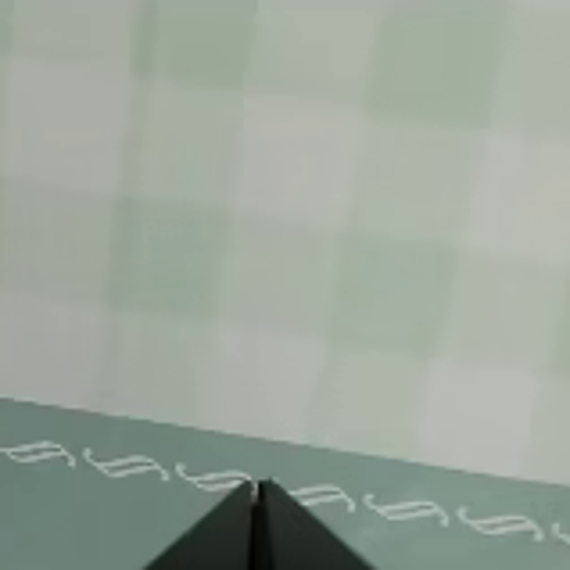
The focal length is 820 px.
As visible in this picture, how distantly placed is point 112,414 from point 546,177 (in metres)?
0.181

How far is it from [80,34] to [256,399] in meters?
0.144

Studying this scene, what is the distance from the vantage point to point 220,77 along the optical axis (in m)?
0.289

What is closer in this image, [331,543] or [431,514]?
[331,543]

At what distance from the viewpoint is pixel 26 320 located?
0.995 ft

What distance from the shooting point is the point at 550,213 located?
0.980 ft

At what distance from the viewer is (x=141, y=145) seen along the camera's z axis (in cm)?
29.3

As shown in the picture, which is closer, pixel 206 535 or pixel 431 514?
pixel 206 535

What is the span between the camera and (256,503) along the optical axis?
175 millimetres

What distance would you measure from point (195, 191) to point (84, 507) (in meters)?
0.132

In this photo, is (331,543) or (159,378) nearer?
(331,543)

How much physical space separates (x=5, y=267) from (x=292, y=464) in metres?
0.131

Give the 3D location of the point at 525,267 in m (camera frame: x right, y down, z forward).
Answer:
(0.087, -0.006, 0.303)

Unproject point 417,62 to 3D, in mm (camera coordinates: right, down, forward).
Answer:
(45, -76, 289)

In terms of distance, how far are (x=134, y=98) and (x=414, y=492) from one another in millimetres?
180

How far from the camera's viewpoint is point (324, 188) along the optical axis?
0.296m

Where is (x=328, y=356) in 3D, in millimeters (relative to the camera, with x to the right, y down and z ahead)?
(16, 27, 307)

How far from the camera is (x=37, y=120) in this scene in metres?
0.291

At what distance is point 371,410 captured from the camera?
31.1 cm

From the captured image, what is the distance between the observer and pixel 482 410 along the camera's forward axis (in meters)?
0.311

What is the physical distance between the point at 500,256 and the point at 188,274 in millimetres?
113
